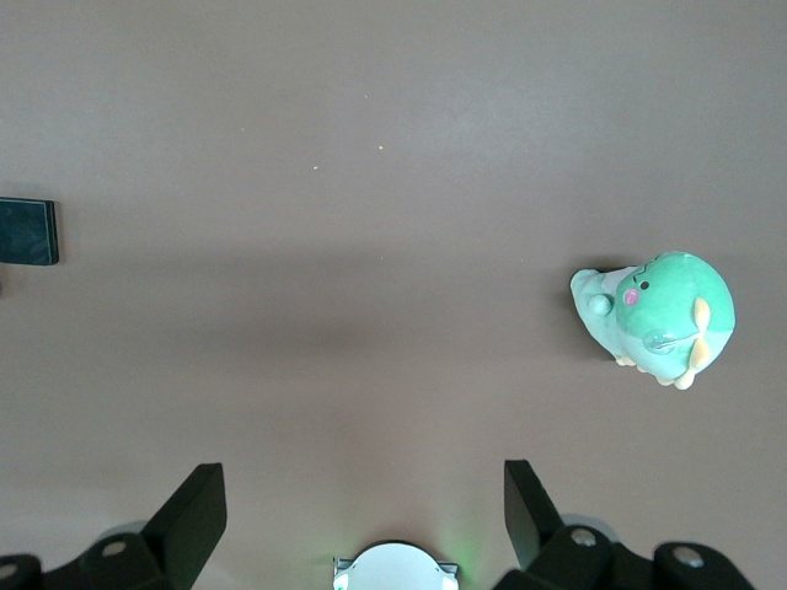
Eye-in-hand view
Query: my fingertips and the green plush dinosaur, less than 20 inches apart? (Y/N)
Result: Y
